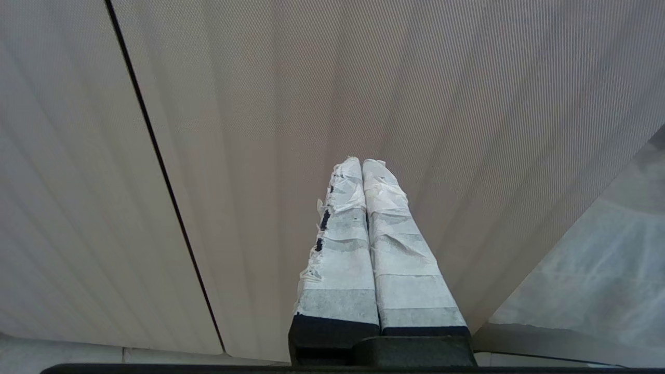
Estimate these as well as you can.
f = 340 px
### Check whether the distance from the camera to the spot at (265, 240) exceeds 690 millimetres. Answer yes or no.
no

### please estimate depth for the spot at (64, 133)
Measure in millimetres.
294 millimetres

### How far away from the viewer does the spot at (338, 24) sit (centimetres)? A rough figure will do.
23 centimetres

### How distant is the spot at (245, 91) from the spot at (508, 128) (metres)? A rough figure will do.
0.21 metres

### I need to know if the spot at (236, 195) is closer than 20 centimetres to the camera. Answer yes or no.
no

